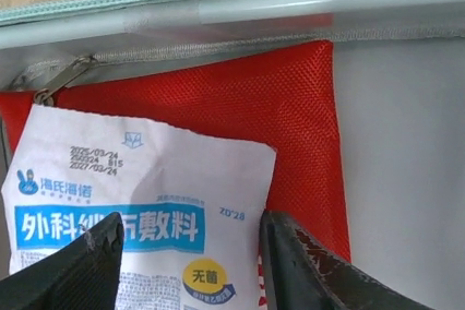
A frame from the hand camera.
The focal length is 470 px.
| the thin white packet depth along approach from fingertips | 21 mm |
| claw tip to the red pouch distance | 45 mm |
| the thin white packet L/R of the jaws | Left |
